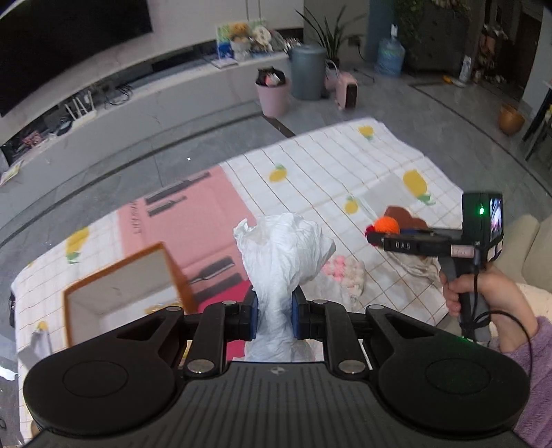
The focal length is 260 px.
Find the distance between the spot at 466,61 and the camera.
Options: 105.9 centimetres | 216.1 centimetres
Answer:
216.1 centimetres
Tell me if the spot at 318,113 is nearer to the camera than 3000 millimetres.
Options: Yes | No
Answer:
Yes
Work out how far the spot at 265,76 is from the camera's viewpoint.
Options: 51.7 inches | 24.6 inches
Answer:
51.7 inches
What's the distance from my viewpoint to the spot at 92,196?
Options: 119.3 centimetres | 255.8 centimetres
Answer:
119.3 centimetres
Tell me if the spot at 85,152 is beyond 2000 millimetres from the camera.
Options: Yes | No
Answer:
No
